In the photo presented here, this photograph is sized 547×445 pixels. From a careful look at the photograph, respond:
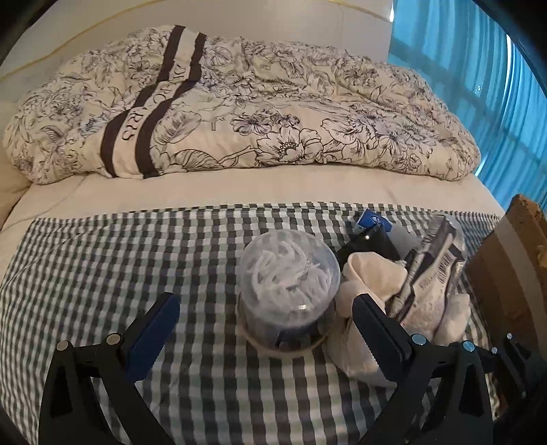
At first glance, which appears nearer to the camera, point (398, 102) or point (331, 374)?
point (331, 374)

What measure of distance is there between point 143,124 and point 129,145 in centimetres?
5.3

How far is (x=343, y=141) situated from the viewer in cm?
31.9

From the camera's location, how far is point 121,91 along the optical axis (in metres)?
0.383

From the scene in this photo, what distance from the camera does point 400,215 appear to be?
0.271 meters

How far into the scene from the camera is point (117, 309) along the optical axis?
16.9 centimetres

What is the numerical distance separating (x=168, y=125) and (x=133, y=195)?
14.0 centimetres

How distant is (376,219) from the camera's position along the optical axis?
233mm

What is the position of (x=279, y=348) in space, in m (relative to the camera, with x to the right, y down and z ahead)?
(0.010, 0.082, 0.135)

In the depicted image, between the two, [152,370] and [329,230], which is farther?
[329,230]

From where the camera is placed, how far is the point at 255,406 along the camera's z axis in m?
0.122

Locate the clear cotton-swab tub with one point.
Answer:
[288, 291]

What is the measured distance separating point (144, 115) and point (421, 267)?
49.9 cm

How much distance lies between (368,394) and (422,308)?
0.292 ft

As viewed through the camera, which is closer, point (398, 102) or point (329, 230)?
point (329, 230)

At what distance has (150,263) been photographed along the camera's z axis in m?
0.210

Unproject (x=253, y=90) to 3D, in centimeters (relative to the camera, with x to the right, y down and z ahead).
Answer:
(-3.0, -38.3, 46.6)

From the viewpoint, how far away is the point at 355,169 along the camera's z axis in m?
0.358
